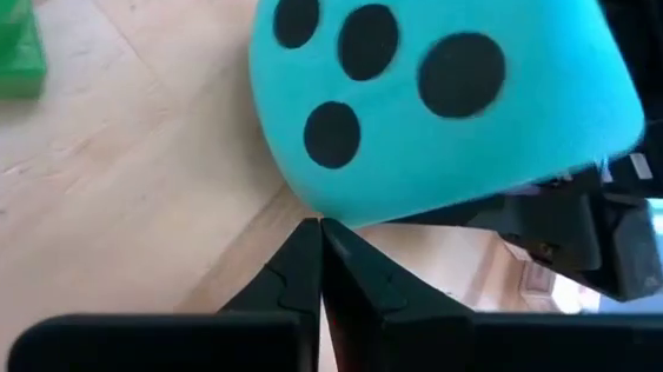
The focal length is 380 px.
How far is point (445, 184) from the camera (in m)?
0.08
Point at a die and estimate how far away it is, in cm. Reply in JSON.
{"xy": [444, 87], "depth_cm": 7.8}
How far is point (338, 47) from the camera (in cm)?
9.5
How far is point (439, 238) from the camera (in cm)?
19.5
